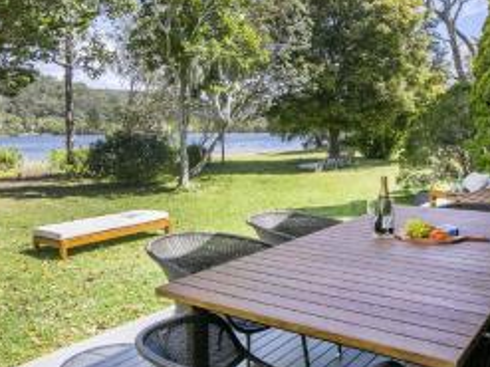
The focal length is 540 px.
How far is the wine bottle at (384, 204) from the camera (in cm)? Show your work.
Endpoints: (384, 175), (384, 234)
Real size ≈ 35.8 cm
Size in pixels = 234 - 175 = 59 px
Depth = focal length * real size / size in pixels = 540 * 35.8 / 59 = 327.7 cm
